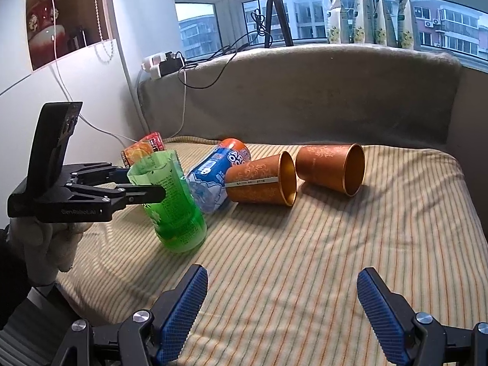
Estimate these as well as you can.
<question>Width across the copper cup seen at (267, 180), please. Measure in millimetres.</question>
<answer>Roughly 57 millimetres.</answer>
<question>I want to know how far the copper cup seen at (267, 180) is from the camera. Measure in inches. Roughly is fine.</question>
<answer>11 inches, roughly.</answer>
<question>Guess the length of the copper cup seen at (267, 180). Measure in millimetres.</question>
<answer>I'd say 102 millimetres.</answer>
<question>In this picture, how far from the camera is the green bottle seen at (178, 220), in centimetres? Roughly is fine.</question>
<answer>Around 25 centimetres.</answer>
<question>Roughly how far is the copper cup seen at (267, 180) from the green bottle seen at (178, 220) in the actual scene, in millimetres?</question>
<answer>Estimated: 117 millimetres.</answer>
